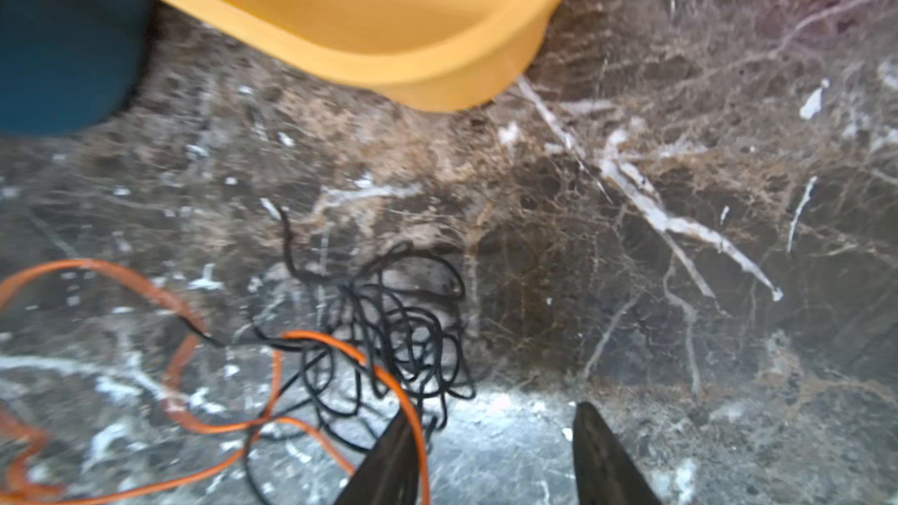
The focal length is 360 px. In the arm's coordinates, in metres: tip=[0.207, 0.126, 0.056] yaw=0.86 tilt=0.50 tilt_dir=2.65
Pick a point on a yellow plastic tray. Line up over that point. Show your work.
Yellow plastic tray: pixel (404, 1)
Going straight down, the gripper lands at: (506, 360)
Offset right in the picture ≈ -0.040 m
Offset up in the picture ≈ 0.132 m
Picture right, in the arm's axes = (cos(yaw), sin(yaw)) = (cos(0.86), sin(0.86)) = (0.652, 0.758)
Picture up, in the arm's axes = (-sin(yaw), cos(yaw)) = (-0.758, 0.652)
Move = offset right × picture right + offset up × picture up = -0.040 × (0.652, 0.758) + 0.132 × (-0.758, 0.652) = (-0.126, 0.056) m
New position = tip + move = (0.207, 0.126) + (-0.126, 0.056) = (0.081, 0.182) m
Distance to move = √((-0.126)² + 0.056²) = 0.138 m
Lined up before moving (within 0.02 m)? 0.138 ≥ 0.02, so no
